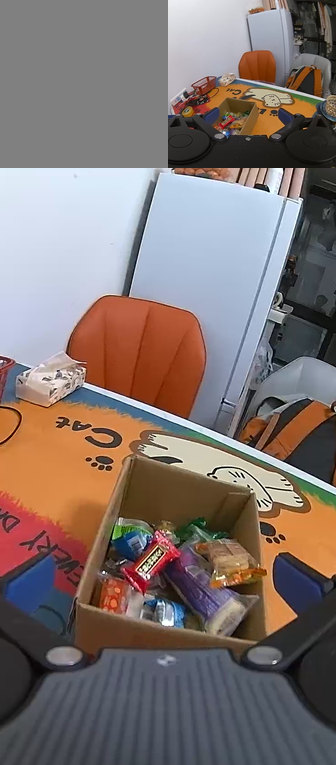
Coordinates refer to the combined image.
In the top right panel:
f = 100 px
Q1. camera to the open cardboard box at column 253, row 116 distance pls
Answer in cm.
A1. about 36.5 centimeters

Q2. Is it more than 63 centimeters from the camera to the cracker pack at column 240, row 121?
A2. no

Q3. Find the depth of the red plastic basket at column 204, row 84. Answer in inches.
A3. about 25.7 inches

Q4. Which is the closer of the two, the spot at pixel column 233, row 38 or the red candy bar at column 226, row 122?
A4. the red candy bar at column 226, row 122

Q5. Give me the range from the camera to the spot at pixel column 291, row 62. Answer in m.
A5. about 1.249 meters

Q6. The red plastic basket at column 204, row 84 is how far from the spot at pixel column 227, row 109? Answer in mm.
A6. about 320 millimeters

